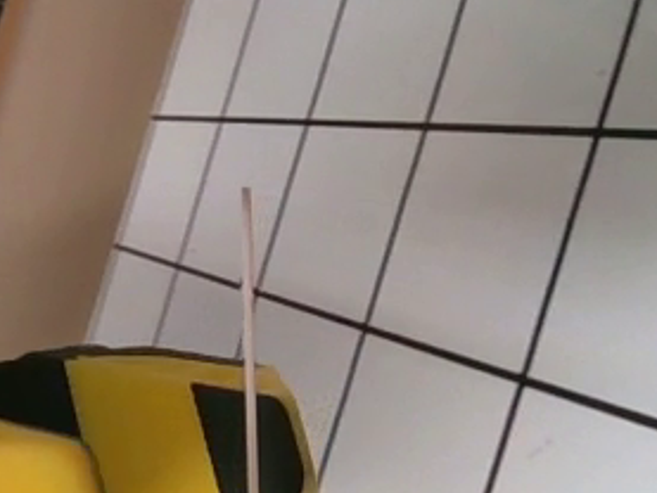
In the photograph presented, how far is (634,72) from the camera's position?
0.371 m

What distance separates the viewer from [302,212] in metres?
0.518

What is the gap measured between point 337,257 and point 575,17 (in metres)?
0.160

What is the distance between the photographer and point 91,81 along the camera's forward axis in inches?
29.09

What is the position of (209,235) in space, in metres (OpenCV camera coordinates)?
(-0.075, -0.006, 0.591)

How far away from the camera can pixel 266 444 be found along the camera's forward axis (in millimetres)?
142

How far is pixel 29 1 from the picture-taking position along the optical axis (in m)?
0.708

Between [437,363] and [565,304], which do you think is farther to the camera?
[437,363]

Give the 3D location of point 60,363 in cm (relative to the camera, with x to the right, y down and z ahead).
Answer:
(-5.1, 2.2, 17.4)

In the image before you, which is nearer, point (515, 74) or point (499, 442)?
point (499, 442)

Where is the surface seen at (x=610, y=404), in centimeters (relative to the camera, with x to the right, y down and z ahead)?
(9.9, 5.6, 33.8)

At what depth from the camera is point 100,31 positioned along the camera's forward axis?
0.740m

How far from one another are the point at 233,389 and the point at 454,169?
0.297m

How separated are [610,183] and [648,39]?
0.057 meters

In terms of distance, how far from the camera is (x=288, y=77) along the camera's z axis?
56.6 cm

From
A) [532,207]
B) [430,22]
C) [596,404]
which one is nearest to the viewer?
[596,404]

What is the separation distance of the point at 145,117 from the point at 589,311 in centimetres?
45.3

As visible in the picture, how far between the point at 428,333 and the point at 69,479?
315 millimetres

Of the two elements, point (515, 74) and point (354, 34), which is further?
point (354, 34)

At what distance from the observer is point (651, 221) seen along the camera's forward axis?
0.347 meters

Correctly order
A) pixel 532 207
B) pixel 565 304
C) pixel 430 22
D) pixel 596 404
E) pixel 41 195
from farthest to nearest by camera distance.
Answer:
pixel 41 195
pixel 430 22
pixel 532 207
pixel 565 304
pixel 596 404

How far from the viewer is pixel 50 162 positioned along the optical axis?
2.383ft

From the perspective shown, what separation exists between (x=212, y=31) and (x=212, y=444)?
0.546 meters
